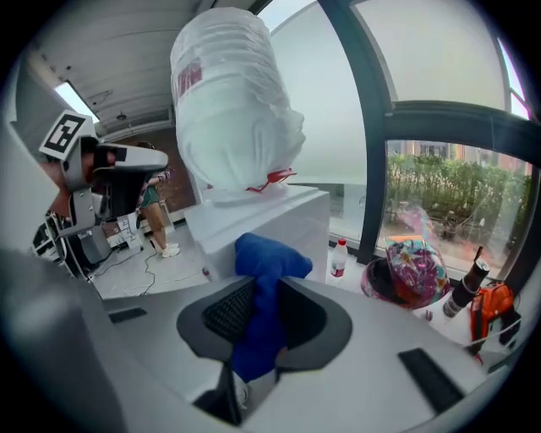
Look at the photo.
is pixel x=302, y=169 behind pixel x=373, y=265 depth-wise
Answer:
Yes
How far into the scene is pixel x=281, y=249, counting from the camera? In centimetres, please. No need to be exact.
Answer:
About 11cm
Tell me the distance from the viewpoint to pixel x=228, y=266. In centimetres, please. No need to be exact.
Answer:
About 15cm
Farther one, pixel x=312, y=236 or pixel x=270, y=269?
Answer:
Pixel x=312, y=236
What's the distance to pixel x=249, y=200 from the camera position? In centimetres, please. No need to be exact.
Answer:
About 23cm
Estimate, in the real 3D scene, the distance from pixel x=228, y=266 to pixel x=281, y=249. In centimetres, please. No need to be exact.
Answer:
About 8cm
